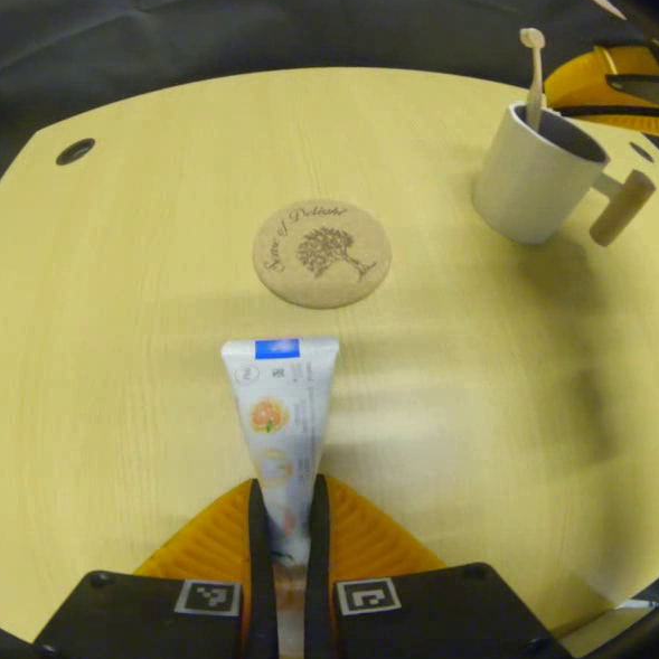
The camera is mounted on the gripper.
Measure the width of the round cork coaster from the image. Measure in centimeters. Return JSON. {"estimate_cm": 8.7}
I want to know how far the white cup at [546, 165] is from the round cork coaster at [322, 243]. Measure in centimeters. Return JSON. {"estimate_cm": 16.0}
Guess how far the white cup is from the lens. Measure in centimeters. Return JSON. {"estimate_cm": 14.9}
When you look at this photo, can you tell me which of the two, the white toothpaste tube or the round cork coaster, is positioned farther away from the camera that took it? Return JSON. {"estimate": "round cork coaster"}
